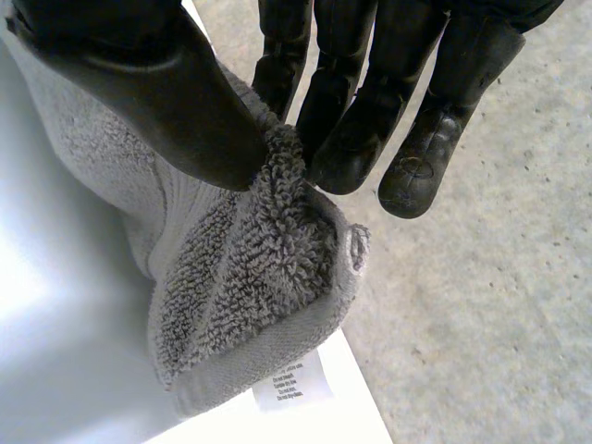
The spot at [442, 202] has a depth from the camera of 60 cm.
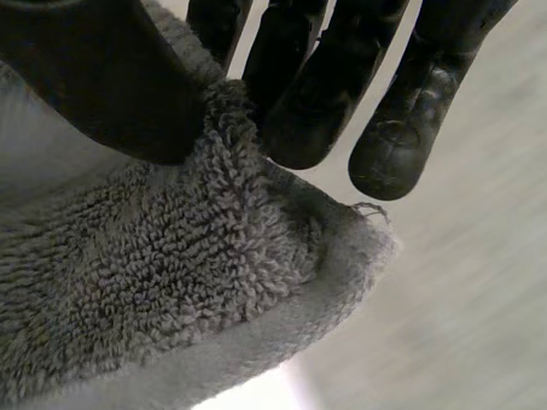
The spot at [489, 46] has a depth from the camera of 56 cm.
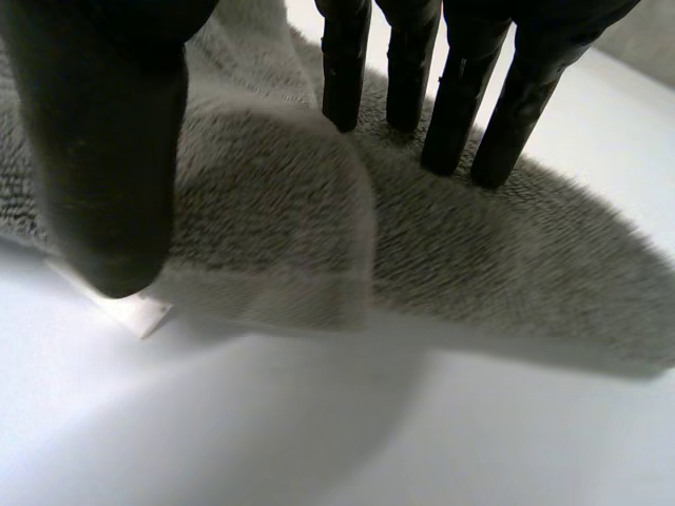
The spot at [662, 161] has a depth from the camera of 41 cm.
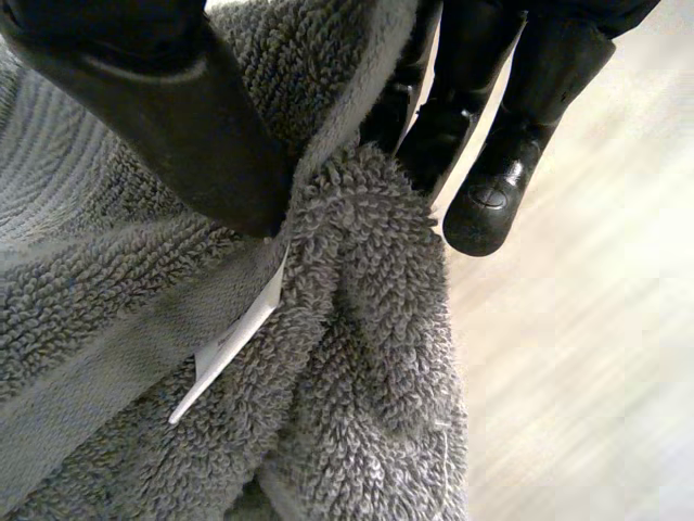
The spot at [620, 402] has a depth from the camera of 44 cm.
